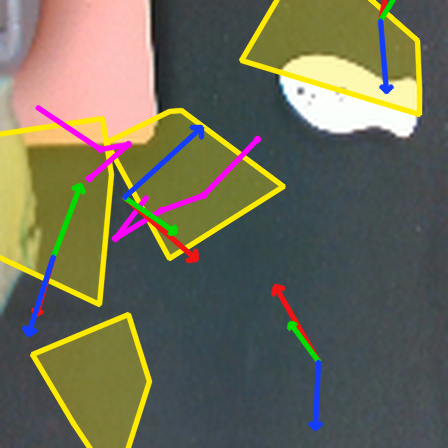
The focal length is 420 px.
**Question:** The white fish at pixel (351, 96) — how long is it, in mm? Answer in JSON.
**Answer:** {"answer_mm": 91}

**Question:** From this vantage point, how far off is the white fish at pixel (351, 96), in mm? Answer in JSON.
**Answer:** {"answer_mm": 286}

